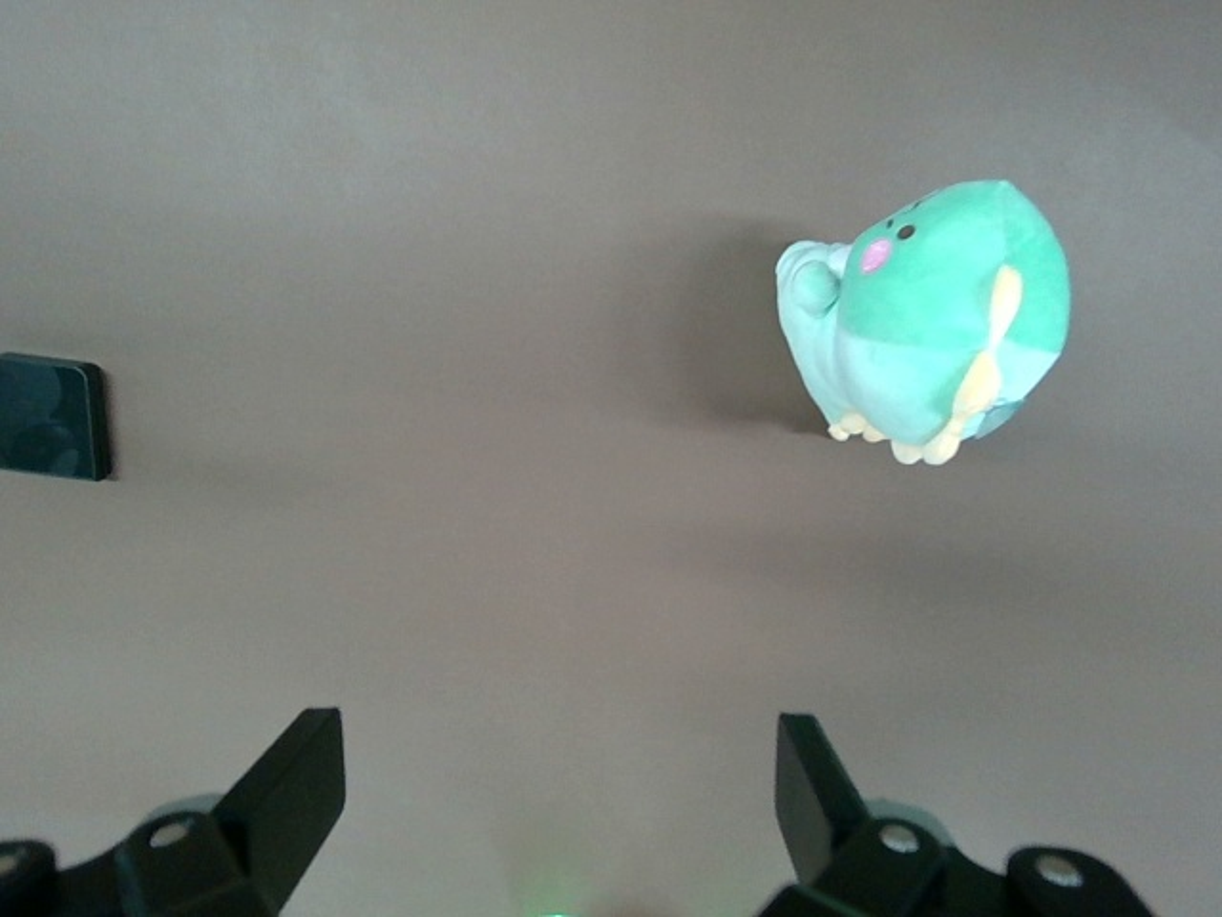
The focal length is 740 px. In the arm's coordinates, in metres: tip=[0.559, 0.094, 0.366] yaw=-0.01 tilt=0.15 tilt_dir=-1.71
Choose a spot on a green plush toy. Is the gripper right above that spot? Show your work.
Green plush toy: pixel (923, 329)
Spot straight below the gripper: (604, 408)
Offset right in the image: about 0.146 m
Offset up in the image: about 0.069 m
Image right, in the arm's axes = (cos(yaw), sin(yaw)) = (cos(-0.01), sin(-0.01)) = (1.000, -0.010)
Image up, in the arm's axes = (-sin(yaw), cos(yaw)) = (0.010, 1.000)
Move = offset right * image right + offset up * image up = 0.146 * (1.000, -0.010) + 0.069 * (0.010, 1.000) = (0.147, 0.068) m
Goal = tip + move = (0.559, 0.094) + (0.147, 0.068) = (0.706, 0.162) m
Distance to move = sqrt(0.147^2 + 0.068^2) = 0.162 m
Lined up (within 0.02 m)? 0.162 >= 0.02, so no
